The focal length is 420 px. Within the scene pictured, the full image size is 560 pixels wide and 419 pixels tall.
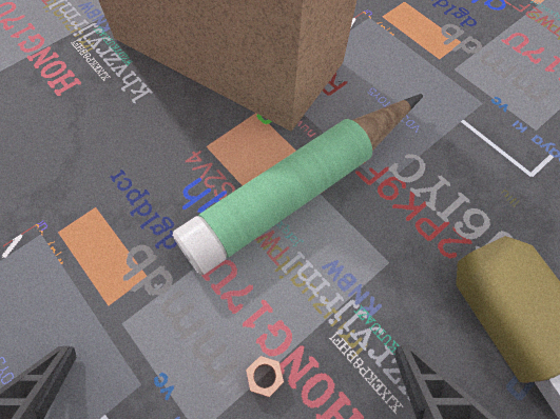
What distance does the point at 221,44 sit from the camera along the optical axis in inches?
5.59

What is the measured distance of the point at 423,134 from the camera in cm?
16.3

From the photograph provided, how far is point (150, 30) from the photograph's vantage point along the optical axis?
15.9cm

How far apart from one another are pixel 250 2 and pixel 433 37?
0.328 feet

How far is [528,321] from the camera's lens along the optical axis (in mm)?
118

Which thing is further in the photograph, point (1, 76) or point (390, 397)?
point (1, 76)

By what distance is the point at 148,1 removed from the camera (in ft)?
0.476

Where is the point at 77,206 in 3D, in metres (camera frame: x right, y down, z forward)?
(-0.071, -0.001, 0.146)

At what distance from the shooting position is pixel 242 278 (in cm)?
13.7

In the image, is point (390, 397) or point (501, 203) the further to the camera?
point (501, 203)

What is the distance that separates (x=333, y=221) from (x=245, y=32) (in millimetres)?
68

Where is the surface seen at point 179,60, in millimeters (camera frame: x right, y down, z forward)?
(-39, -58, 164)

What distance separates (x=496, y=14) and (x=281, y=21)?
0.409 ft

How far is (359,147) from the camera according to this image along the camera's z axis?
0.467ft

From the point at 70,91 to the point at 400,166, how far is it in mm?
132

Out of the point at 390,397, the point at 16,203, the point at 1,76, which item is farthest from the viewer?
the point at 1,76

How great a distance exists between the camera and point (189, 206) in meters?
0.147
